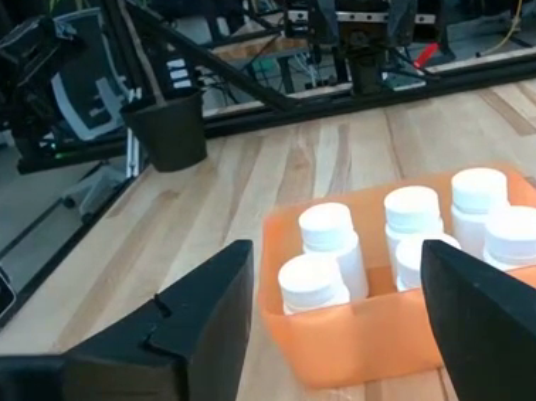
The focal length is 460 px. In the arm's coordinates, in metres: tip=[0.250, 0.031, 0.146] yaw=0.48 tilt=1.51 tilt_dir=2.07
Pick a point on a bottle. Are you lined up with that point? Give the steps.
Bottle: pixel (329, 237)
Going straight down, the gripper lands: below the image
Offset right in the image ≈ -0.016 m
Offset up in the image ≈ 0.142 m
Image right, in the arm's axes = (cos(yaw), sin(yaw)) = (cos(0.48), sin(0.48)) = (0.887, 0.462)
Image up, in the arm's axes = (-sin(yaw), cos(yaw)) = (-0.462, 0.887)
Move = offset right × image right + offset up × image up = -0.016 × (0.887, 0.462) + 0.142 × (-0.462, 0.887) = (-0.080, 0.119) m
Goal = tip + move = (0.250, 0.031) + (-0.080, 0.119) = (0.170, 0.150) m
Distance to move = √((-0.080)² + 0.119²) = 0.143 m
Lined up (within 0.02 m)? 0.143 ≥ 0.02, so no
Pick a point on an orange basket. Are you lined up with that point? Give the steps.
Orange basket: pixel (355, 343)
Going straight down, the gripper lands: below the image
Offset right in the image ≈ -0.016 m
Offset up in the image ≈ 0.104 m
Image right, in the arm's axes = (cos(yaw), sin(yaw)) = (cos(0.48), sin(0.48)) = (0.887, 0.462)
Image up, in the arm's axes = (-sin(yaw), cos(yaw)) = (-0.462, 0.887)
Move = offset right × image right + offset up × image up = -0.016 × (0.887, 0.462) + 0.104 × (-0.462, 0.887) = (-0.062, 0.085) m
Goal = tip + move = (0.250, 0.031) + (-0.062, 0.085) = (0.188, 0.116) m
Distance to move = √((-0.062)² + 0.085²) = 0.105 m
Lined up (within 0.02 m)? 0.105 ≥ 0.02, so no
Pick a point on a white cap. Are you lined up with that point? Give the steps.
White cap: pixel (478, 183)
Going straight down, the gripper lands: below the image
Offset right in the image ≈ 0.076 m
Offset up in the image ≈ 0.161 m
Image right, in the arm's axes = (cos(yaw), sin(yaw)) = (cos(0.48), sin(0.48)) = (0.887, 0.462)
Image up, in the arm's axes = (-sin(yaw), cos(yaw)) = (-0.462, 0.887)
Move = offset right × image right + offset up × image up = 0.076 × (0.887, 0.462) + 0.161 × (-0.462, 0.887) = (-0.007, 0.178) m
Goal = tip + move = (0.250, 0.031) + (-0.007, 0.178) = (0.243, 0.209) m
Distance to move = √((-0.007)² + 0.178²) = 0.178 m
Lined up (within 0.02 m)? 0.178 ≥ 0.02, so no
